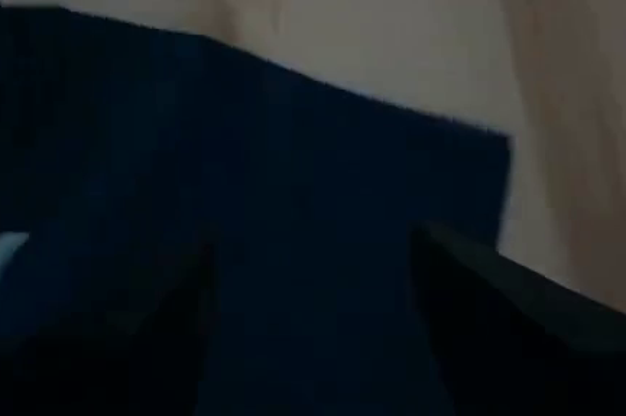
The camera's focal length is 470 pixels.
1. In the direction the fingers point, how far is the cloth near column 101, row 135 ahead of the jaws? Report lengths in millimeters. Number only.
85
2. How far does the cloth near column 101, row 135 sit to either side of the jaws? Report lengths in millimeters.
80 left
